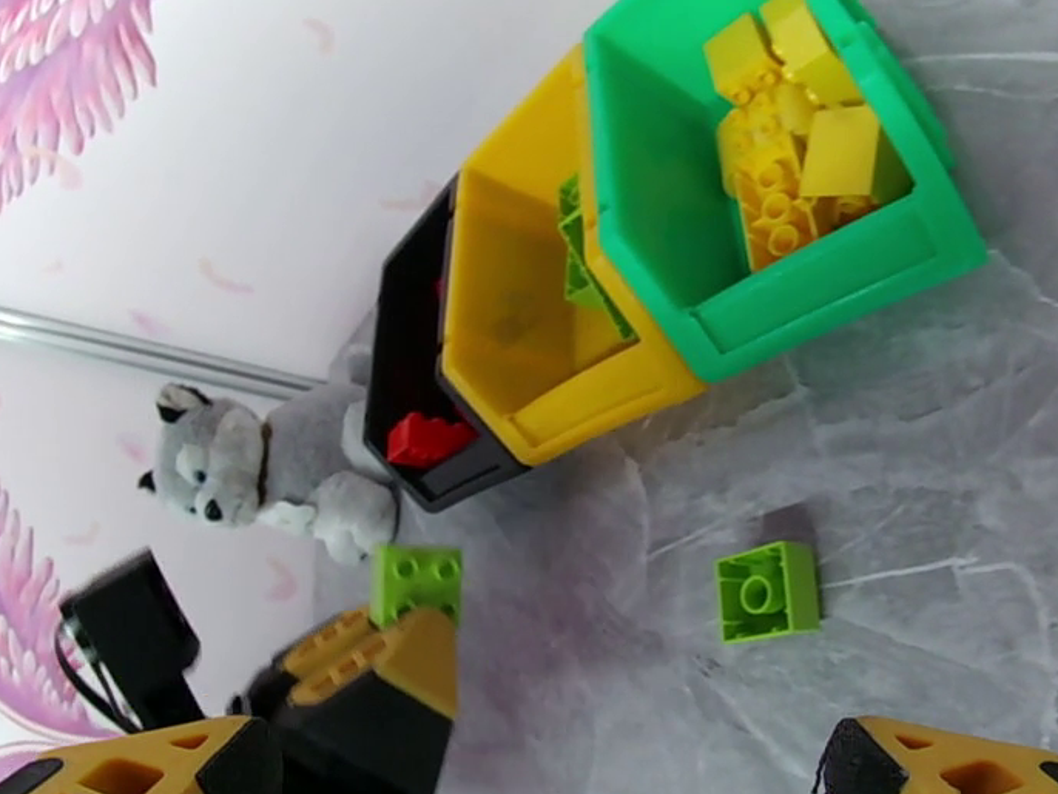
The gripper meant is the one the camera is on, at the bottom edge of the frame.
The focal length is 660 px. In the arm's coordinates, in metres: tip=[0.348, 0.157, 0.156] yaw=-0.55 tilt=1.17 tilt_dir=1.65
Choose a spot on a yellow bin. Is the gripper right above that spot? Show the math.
Yellow bin: pixel (539, 364)
Spot straight below the gripper: (928, 686)
Error right in the image ≈ -0.171 m
Error up in the image ≈ 0.174 m
Image right, in the arm's axes = (cos(yaw), sin(yaw)) = (cos(-0.55), sin(-0.55)) = (0.853, -0.523)
Image up, in the arm's axes = (-sin(yaw), cos(yaw)) = (0.523, 0.853)
Move = error right × image right + error up × image up = -0.171 × (0.853, -0.523) + 0.174 × (0.523, 0.853) = (-0.055, 0.238) m
Goal = tip + move = (0.348, 0.157) + (-0.055, 0.238) = (0.293, 0.395) m
Length of the move = √((-0.055)² + 0.238²) = 0.244 m
Lined up (within 0.02 m)? 0.244 ≥ 0.02, so no
